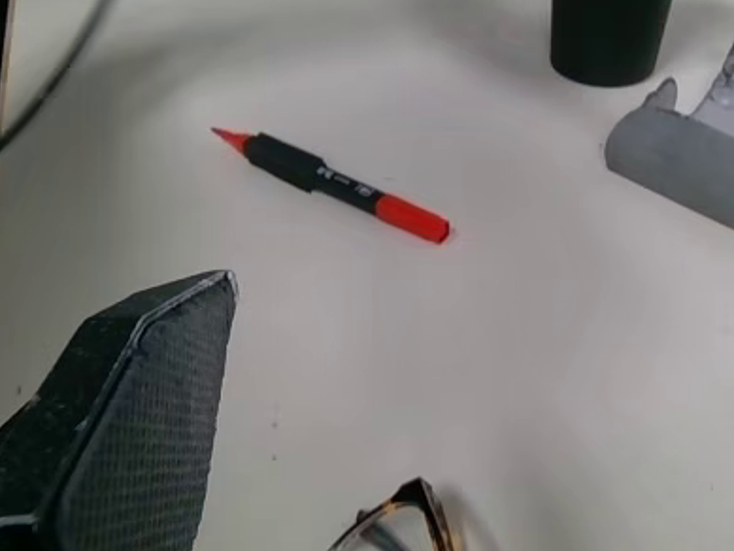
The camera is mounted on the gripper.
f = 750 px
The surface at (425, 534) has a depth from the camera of 0.208 m.
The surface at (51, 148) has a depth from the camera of 0.380 m.
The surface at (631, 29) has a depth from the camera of 0.366 m.
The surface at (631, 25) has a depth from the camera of 0.365 m.
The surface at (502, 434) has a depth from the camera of 0.229 m.
